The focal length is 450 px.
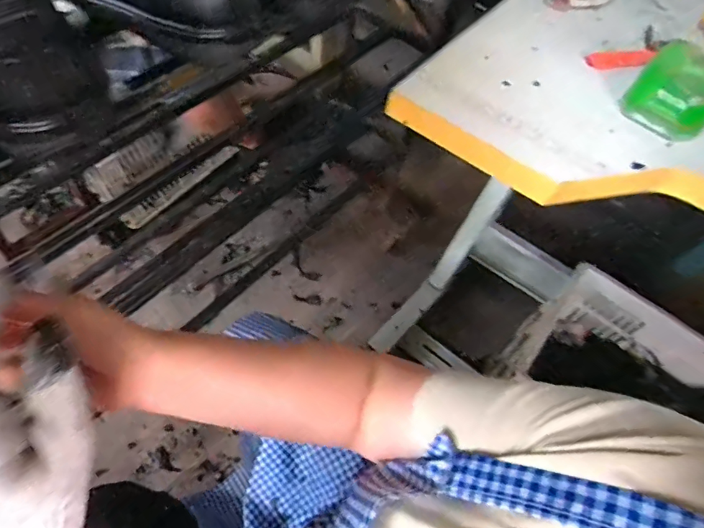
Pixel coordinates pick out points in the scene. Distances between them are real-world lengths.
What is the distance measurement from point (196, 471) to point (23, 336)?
0.887 meters

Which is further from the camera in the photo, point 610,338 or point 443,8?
point 610,338

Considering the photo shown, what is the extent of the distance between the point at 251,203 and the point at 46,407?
112.2 centimetres

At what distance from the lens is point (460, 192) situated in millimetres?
1129

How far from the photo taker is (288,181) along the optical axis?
4.340 feet

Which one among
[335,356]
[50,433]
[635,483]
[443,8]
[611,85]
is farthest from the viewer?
[443,8]

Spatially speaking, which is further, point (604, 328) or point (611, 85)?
point (604, 328)

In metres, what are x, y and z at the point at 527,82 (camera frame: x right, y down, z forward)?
(0.229, -0.240, 0.618)

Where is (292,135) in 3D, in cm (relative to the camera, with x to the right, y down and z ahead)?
(-17.2, -36.9, 127.5)

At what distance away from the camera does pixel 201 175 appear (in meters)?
1.333

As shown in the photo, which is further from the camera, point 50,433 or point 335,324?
point 335,324

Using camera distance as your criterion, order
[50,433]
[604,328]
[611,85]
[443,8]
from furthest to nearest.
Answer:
1. [604,328]
2. [443,8]
3. [611,85]
4. [50,433]

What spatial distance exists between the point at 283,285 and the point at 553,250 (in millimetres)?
686

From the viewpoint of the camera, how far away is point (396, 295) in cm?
130.2

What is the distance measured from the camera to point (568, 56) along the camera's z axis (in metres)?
0.628

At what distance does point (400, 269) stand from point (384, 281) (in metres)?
0.058

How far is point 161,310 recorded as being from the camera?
1.108 metres

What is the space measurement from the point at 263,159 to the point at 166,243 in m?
0.382

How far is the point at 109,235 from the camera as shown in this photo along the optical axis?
1.253m

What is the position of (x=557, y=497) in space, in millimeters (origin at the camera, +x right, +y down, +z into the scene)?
(103, 119, 240)

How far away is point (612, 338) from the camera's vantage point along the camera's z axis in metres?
1.069

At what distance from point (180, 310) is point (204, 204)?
366mm

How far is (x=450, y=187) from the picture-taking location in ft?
3.697
